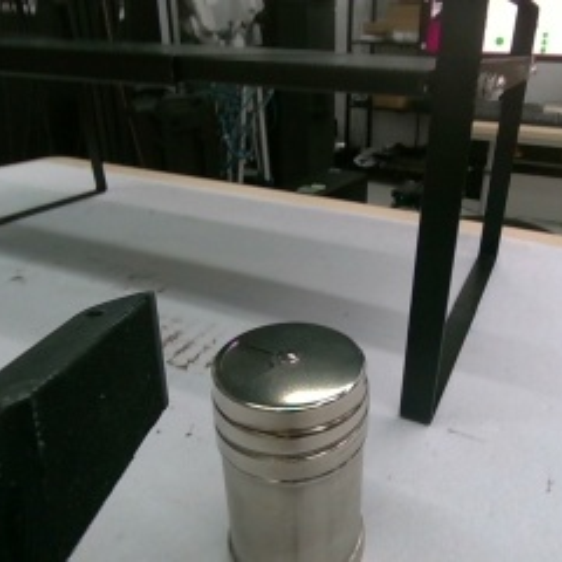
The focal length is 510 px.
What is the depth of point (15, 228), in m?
0.43
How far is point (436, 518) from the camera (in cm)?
18.4
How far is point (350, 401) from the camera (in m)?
0.12
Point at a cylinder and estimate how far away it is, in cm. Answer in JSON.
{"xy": [291, 441], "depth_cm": 12.0}
